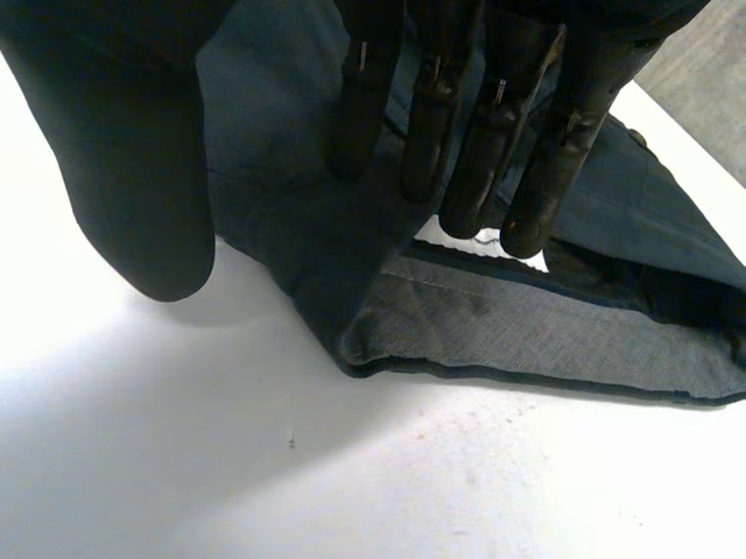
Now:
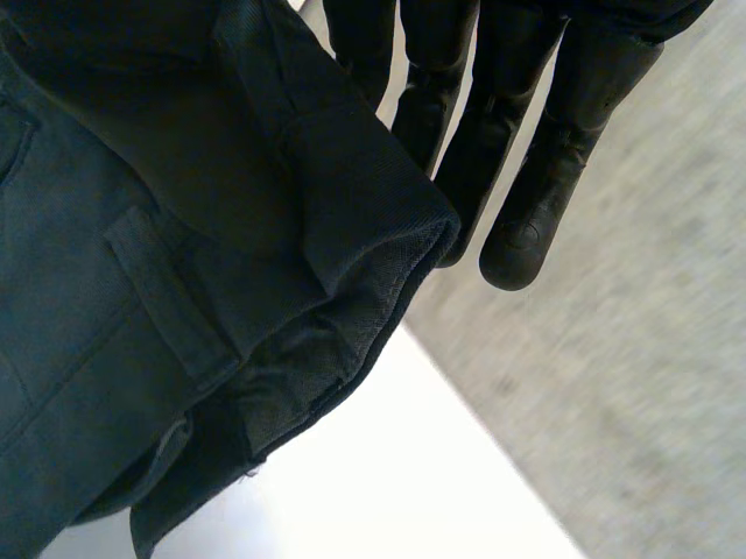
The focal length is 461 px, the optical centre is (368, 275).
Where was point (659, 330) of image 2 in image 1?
out of view
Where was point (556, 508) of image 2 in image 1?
out of view
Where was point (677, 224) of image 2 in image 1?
out of view
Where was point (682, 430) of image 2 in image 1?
out of view
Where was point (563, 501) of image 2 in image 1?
out of view
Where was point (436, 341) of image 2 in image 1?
[715, 120]
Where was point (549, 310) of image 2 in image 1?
out of view
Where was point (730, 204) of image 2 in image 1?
out of view
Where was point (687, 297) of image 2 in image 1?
out of view
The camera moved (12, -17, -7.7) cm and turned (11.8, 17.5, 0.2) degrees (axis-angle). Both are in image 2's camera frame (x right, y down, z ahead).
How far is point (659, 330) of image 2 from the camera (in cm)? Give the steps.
In image 1: out of view, so can't triangulate
Estimated depth ≈ 58.7 cm
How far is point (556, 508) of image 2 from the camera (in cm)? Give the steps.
In image 1: out of view, so can't triangulate
Estimated depth ≈ 65.3 cm
